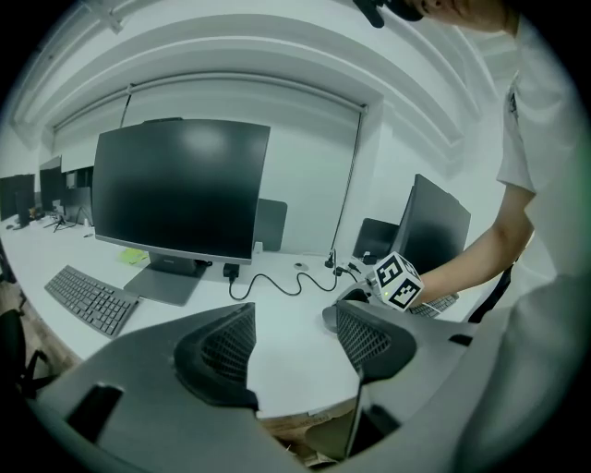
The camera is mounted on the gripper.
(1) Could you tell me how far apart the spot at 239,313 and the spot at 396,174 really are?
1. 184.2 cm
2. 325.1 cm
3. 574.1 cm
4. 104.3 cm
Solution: 4. 104.3 cm
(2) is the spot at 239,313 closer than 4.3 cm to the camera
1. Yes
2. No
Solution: 2. No
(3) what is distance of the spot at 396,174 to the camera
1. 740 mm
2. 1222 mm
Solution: 1. 740 mm
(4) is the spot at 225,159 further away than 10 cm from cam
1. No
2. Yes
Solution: 2. Yes
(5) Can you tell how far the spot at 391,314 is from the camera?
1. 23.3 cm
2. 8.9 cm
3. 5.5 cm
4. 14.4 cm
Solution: 3. 5.5 cm
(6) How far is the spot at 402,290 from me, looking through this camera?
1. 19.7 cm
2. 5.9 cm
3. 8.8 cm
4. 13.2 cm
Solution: 1. 19.7 cm
